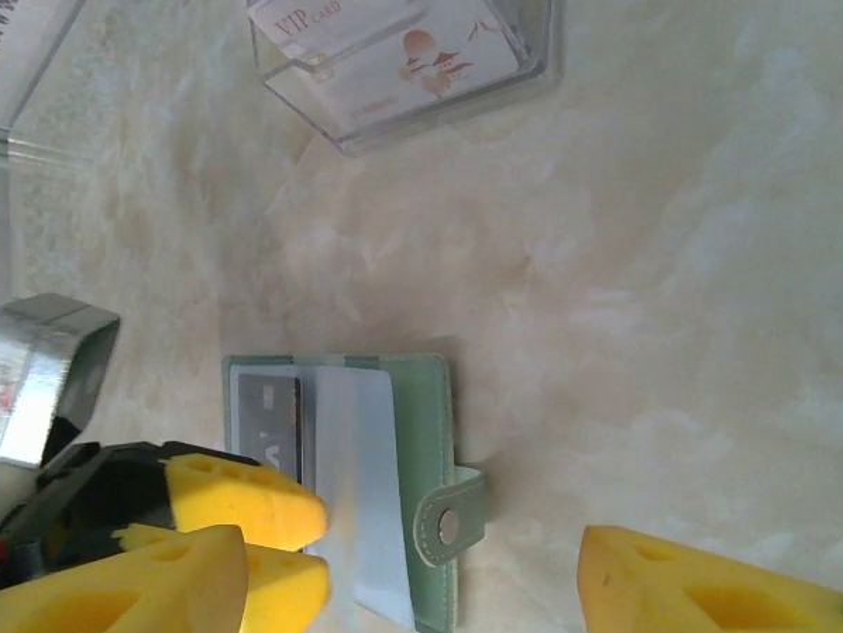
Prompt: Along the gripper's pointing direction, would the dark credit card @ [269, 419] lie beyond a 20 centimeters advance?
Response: nope

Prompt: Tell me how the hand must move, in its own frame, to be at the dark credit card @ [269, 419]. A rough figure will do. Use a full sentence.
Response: The gripper should go 7 centimeters to the left, 7 centimeters down and 15 centimeters forward.

